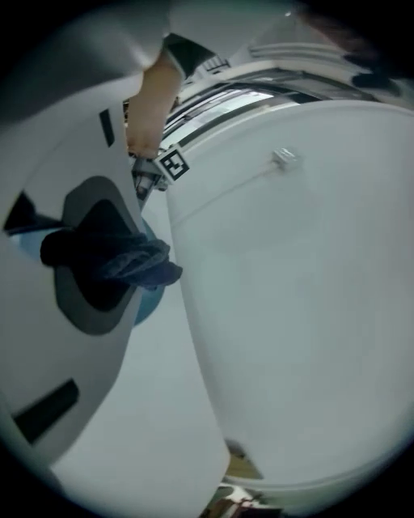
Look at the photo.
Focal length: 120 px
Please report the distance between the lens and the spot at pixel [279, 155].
31.5 cm
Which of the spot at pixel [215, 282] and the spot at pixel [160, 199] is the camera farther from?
The spot at pixel [160, 199]
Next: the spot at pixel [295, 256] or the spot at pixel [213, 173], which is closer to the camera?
The spot at pixel [295, 256]
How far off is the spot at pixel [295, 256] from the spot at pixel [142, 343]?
41.1 cm
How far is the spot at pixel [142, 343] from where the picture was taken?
18.1 cm
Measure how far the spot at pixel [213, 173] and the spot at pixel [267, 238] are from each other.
36.5 cm
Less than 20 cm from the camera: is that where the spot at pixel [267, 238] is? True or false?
False
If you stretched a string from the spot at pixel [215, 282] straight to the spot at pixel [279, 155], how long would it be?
50.9 cm
